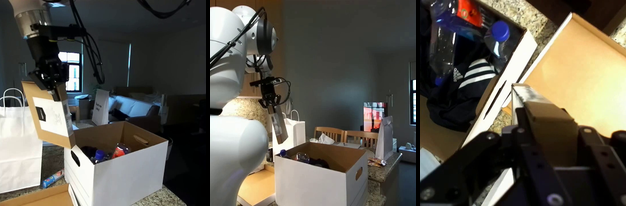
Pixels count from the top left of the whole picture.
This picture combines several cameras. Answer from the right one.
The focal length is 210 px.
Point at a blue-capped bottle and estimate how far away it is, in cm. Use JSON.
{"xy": [499, 36], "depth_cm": 34.8}
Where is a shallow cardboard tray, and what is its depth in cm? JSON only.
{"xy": [592, 80], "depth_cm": 59.0}
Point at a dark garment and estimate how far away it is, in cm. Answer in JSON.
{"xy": [446, 111], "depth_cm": 54.2}
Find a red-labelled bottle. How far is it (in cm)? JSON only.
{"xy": [469, 13], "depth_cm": 39.4}
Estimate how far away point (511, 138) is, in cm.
12.4
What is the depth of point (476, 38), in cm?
48.0
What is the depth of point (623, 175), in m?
0.083
